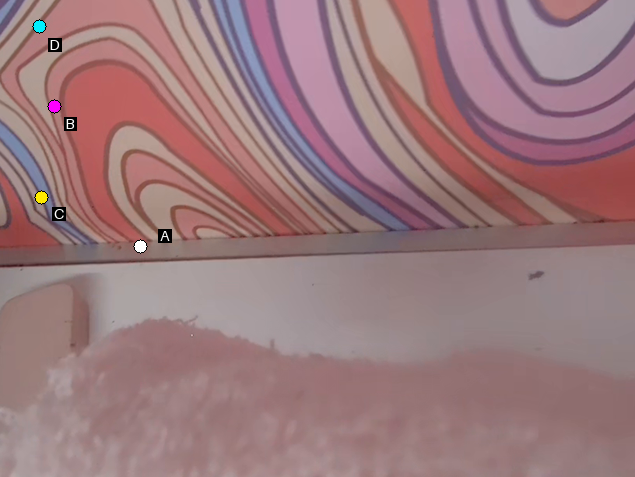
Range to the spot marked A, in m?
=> 0.477
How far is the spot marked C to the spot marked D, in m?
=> 0.161
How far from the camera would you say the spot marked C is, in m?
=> 0.454
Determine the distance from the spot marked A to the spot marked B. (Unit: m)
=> 0.140
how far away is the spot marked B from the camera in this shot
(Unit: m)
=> 0.387
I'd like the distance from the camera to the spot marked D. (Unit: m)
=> 0.344
